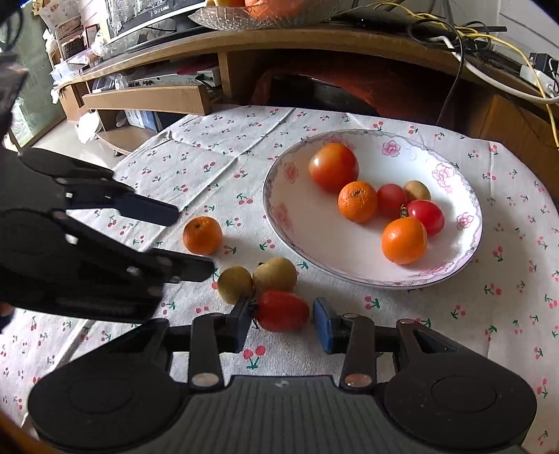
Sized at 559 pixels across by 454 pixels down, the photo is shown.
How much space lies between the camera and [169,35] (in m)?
0.470

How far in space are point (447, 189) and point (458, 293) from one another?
0.324 ft

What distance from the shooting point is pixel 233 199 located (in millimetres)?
249

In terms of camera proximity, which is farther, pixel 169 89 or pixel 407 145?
pixel 169 89

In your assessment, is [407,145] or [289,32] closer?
[407,145]

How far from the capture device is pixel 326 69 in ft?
1.181

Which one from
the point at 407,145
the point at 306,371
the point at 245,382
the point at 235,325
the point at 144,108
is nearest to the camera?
the point at 245,382

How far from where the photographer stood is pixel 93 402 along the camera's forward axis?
39 mm

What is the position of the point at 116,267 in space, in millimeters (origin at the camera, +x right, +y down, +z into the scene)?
(-71, 11, 96)

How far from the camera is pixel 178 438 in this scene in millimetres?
36

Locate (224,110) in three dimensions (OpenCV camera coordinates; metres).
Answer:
(-0.096, -0.221, 0.388)

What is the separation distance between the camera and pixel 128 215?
16.9 cm

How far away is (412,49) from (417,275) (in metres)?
0.260

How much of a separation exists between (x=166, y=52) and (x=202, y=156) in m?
0.239

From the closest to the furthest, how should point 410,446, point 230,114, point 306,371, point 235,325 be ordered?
1. point 410,446
2. point 235,325
3. point 306,371
4. point 230,114

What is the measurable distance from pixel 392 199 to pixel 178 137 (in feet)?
1.020

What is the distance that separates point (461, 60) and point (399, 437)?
0.327 m

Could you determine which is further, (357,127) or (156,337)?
(357,127)

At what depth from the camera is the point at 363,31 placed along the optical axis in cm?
24.0

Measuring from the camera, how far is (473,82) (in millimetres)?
206

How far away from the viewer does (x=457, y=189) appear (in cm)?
19.2

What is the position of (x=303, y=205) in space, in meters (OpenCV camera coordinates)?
(0.019, -0.031, 0.220)

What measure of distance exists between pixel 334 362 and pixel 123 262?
5.18 inches
